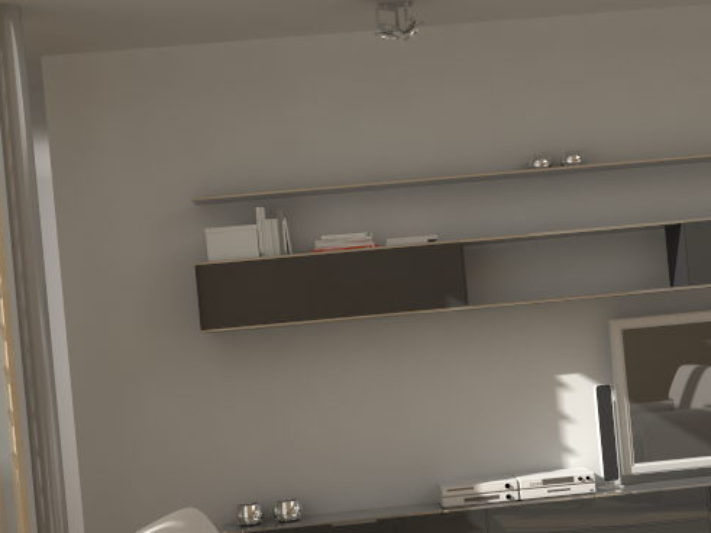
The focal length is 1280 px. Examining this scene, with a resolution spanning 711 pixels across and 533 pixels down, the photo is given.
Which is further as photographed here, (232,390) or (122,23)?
(232,390)

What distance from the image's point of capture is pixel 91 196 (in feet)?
19.8

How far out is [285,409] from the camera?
19.7ft

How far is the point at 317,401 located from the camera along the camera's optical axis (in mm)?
6007

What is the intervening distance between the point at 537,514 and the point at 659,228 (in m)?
1.47

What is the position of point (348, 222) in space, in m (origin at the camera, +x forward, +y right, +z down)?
(6.06, -0.03, -0.21)

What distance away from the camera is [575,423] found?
237 inches

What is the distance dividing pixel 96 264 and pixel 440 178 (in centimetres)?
165

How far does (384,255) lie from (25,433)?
5.83ft

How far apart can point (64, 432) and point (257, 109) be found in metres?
4.51

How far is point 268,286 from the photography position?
5.74 m

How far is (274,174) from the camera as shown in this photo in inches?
239

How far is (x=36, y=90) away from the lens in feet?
22.3

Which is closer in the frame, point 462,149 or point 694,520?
point 694,520

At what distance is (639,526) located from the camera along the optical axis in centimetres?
570

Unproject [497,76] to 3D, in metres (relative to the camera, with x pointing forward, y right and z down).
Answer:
(6.12, 0.67, -0.90)

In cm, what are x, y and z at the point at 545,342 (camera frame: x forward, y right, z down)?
(604, 90, 36)

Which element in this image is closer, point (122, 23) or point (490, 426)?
point (122, 23)

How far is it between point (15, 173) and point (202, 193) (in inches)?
43.6

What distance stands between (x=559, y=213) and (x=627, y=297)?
514 millimetres

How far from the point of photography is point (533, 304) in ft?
19.9
